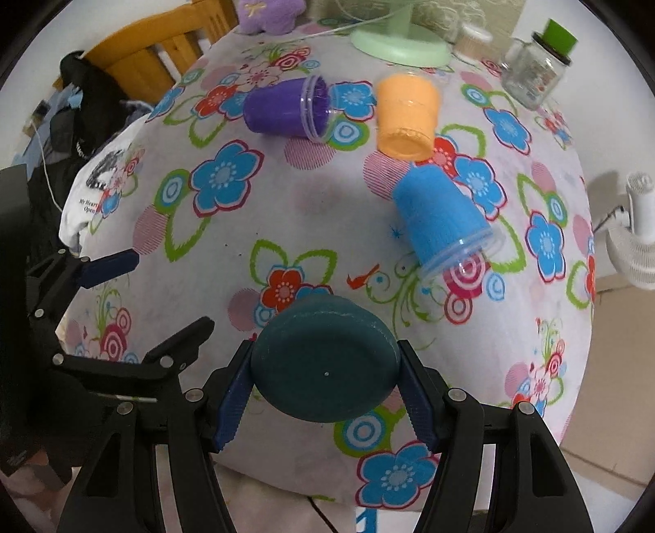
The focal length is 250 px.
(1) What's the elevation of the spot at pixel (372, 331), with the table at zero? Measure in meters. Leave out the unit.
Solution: 0.111
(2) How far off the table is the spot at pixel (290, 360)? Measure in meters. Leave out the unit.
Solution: 0.114
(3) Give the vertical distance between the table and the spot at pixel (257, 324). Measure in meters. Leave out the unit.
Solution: 0.000
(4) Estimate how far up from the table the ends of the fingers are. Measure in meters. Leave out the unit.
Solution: 0.077
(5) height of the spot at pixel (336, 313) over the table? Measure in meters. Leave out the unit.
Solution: 0.111
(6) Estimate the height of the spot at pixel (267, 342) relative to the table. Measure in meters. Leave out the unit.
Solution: 0.112
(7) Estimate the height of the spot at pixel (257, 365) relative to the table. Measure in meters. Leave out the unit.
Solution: 0.110
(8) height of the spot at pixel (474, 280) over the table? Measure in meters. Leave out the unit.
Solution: 0.000
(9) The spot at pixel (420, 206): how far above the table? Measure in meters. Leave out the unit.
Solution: 0.049
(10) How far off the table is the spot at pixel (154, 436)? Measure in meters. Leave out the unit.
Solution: 0.147
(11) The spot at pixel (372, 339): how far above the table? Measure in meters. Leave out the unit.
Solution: 0.112
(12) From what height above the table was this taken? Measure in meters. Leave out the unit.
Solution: 0.210
